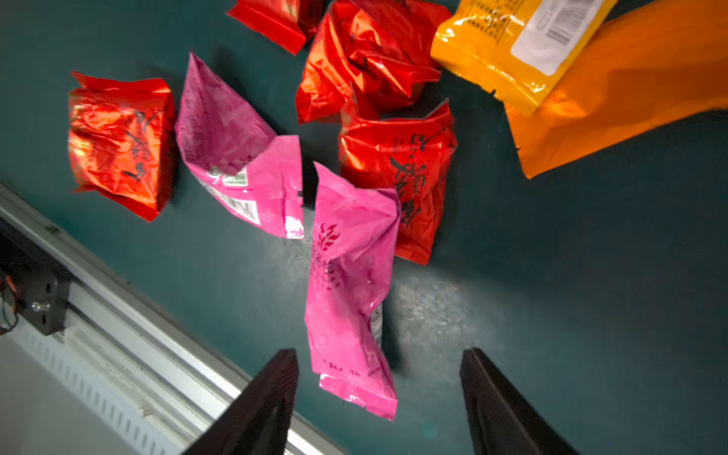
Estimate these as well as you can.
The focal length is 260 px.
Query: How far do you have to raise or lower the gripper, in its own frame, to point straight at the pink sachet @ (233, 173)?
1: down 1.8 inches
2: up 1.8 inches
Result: 2
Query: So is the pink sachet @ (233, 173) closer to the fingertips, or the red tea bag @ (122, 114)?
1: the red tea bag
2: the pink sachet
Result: 2
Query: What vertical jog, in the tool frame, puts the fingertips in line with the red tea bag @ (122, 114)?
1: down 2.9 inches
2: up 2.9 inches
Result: 2
